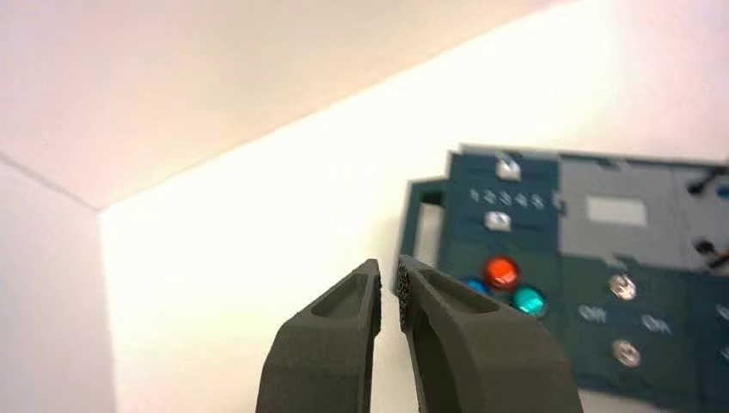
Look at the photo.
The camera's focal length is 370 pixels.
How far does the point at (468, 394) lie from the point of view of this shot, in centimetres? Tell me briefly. The point at (468, 394) lies at roughly 7.3 cm from the camera.
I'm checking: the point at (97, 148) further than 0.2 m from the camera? Yes.
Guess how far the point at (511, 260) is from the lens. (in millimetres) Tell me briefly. In this image, the depth of the point at (511, 260) is roughly 342 mm.
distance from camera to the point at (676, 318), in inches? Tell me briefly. The point at (676, 318) has a depth from the camera of 11.8 in.
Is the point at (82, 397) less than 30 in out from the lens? Yes.
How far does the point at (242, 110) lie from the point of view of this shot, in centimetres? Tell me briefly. The depth of the point at (242, 110) is 50.8 cm.
